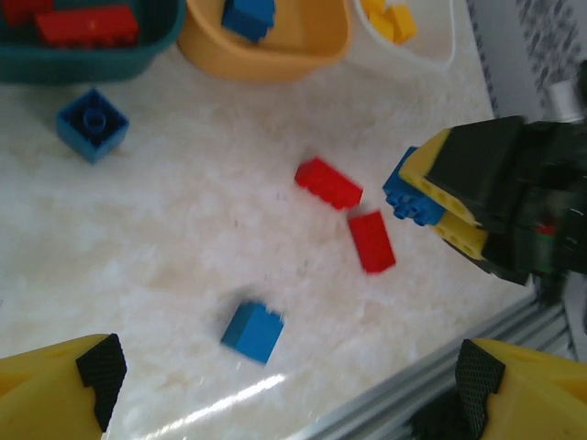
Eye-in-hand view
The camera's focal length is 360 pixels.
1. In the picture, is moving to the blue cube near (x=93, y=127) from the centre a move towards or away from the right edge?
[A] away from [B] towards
[A] away from
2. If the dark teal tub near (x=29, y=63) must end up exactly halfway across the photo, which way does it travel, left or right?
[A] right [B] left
[A] right
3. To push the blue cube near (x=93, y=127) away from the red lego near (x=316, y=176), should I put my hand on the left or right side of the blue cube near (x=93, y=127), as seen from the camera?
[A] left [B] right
[B] right
